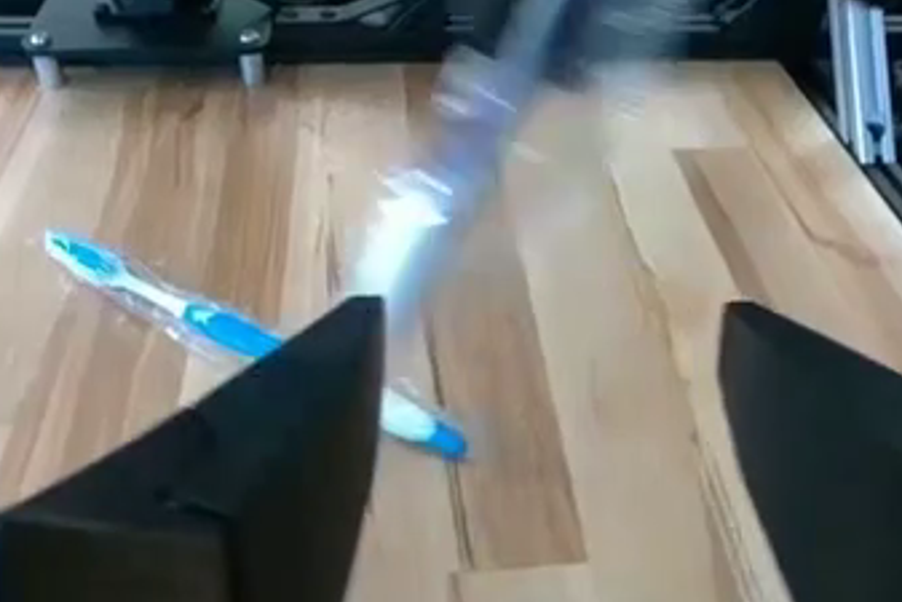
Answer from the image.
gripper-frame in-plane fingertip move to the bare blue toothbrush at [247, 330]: 4 in to the left, 4 in down
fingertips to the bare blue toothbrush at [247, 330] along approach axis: 7 in
